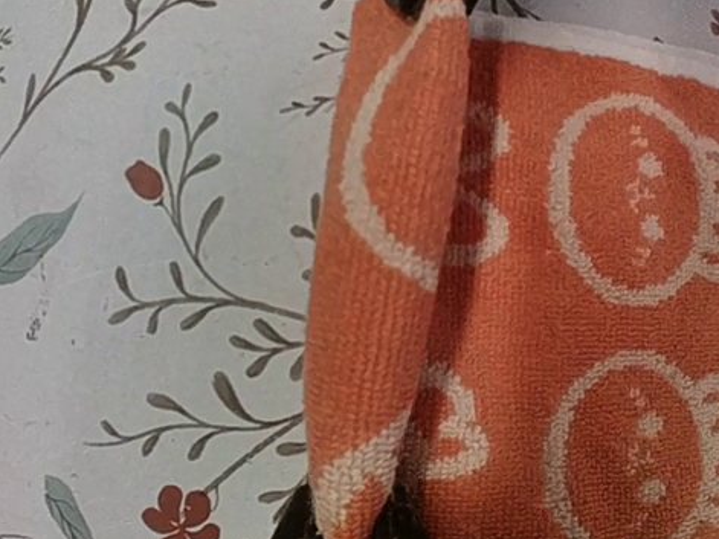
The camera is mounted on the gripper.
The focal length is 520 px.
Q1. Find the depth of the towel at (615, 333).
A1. Roughly 10 cm

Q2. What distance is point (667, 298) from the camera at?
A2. Roughly 10 cm

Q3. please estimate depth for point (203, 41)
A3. Roughly 11 cm

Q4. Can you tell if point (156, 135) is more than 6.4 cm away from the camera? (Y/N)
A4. Y

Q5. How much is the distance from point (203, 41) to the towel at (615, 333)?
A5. Roughly 12 cm

